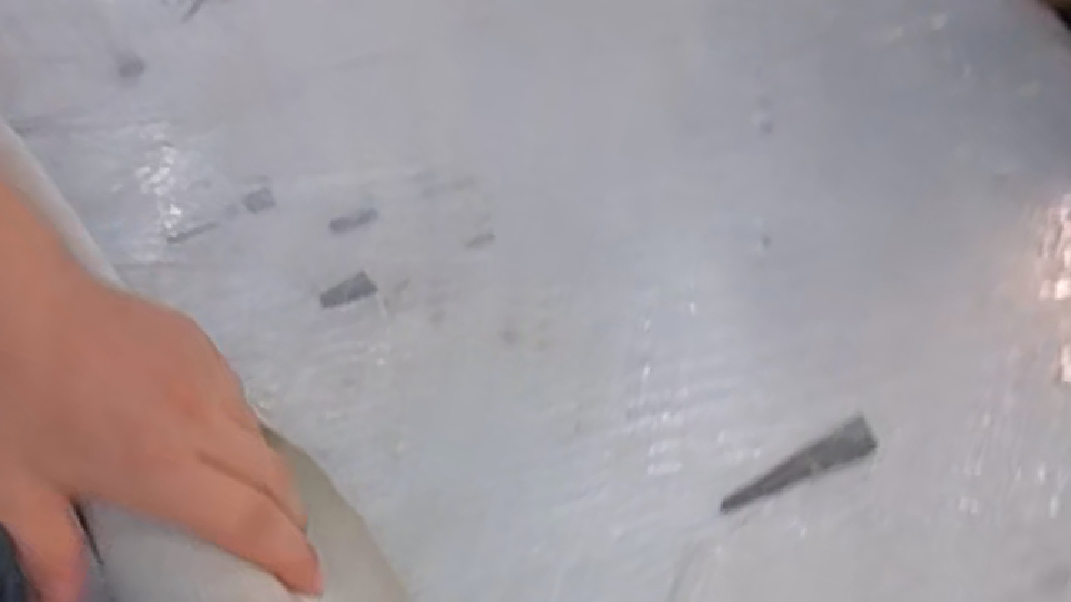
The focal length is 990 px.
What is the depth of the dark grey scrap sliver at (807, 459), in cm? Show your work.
Edge pixels: (720, 513), (870, 427)
Physical size ≈ 14.6 cm
Size in pixels = √((870 - 720)² + (513 - 427)²) = 173 px
Distance = focal length × physical size / size in pixels = 990 × 14.6 / 173 = 83.5 cm
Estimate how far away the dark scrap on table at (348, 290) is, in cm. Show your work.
Edge pixels: (321, 307), (373, 281)
Physical size ≈ 5.4 cm
Size in pixels = √((373 - 321)² + (307 - 281)²) = 58 px
Distance = focal length × physical size / size in pixels = 990 × 5.4 / 58 = 92.2 cm
